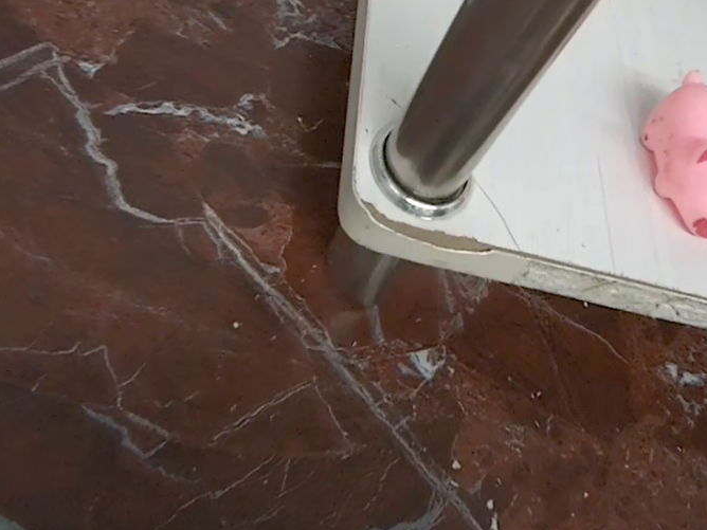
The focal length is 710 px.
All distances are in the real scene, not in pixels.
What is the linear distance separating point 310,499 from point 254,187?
0.10 m

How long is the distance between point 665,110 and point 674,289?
2.22 inches

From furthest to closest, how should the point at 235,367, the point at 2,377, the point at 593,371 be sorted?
the point at 593,371
the point at 235,367
the point at 2,377

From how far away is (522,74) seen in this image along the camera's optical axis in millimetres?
155

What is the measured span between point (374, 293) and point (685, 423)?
132 mm

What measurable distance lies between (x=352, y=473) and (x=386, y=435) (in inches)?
0.64

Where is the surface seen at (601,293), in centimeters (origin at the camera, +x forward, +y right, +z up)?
(21.7, 7.8, -0.8)

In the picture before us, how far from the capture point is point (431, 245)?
20.2cm

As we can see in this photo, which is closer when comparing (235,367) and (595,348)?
(235,367)

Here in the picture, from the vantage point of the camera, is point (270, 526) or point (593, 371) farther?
point (593, 371)

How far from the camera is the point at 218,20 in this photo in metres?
0.29

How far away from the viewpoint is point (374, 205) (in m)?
0.19

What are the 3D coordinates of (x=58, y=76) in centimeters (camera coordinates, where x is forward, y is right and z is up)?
(25.7, -10.3, 6.4)

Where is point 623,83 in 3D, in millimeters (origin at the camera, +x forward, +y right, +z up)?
(249, 100, 63)

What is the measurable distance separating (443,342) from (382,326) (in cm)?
2.3

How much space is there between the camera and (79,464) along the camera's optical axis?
210 mm

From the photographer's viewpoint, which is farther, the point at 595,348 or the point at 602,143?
the point at 595,348

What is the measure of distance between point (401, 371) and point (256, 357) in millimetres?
49

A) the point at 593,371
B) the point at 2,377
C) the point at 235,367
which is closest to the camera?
the point at 2,377

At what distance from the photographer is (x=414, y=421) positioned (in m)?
0.24

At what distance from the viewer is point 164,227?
0.806 ft

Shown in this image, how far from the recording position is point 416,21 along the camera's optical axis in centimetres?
23.0

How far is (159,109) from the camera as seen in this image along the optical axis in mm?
264
